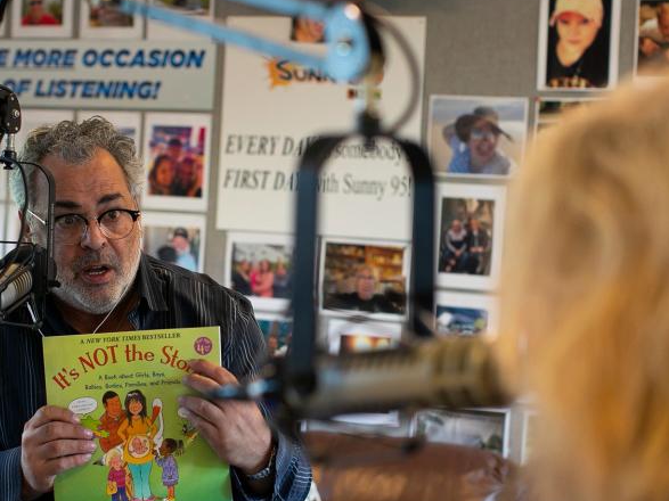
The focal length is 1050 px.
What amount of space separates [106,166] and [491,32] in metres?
1.58

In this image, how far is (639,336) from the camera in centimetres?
75

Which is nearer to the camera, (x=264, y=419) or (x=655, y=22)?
(x=264, y=419)

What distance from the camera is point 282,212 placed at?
3492 millimetres

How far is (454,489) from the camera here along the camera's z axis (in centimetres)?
306

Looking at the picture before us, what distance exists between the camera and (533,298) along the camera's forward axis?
81 cm

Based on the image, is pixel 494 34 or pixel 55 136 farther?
pixel 494 34

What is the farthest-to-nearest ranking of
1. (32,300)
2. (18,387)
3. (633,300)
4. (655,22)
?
(655,22) > (18,387) > (32,300) > (633,300)

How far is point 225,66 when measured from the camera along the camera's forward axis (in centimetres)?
355

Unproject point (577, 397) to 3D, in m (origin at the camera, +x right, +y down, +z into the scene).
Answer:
(0.18, 0.11, 0.75)

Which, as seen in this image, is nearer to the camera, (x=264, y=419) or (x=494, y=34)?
(x=264, y=419)

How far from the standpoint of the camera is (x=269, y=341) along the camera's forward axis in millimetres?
3415

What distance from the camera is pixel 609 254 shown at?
2.50 feet

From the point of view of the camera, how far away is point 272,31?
3497 mm

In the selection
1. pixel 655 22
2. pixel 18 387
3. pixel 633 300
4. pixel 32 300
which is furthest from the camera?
pixel 655 22

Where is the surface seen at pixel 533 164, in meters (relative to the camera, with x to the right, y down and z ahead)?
(0.16, -0.07, 0.84)

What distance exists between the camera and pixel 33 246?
1.57 m

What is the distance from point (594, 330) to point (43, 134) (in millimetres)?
1658

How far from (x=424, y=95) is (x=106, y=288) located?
1.57m

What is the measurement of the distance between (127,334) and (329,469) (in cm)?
144

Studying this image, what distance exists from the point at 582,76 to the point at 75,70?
172 centimetres

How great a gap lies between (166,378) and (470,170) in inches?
66.7

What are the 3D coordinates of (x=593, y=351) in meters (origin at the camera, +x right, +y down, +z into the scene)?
(0.19, 0.07, 0.76)
